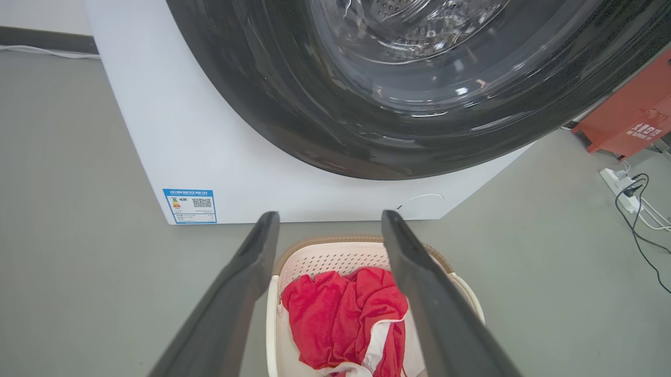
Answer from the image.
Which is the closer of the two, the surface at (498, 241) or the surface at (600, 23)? the surface at (600, 23)
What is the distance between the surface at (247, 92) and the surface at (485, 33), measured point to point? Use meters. 0.283 m
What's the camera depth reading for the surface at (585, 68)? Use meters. 0.283 m
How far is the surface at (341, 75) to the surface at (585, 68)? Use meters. 0.288 m
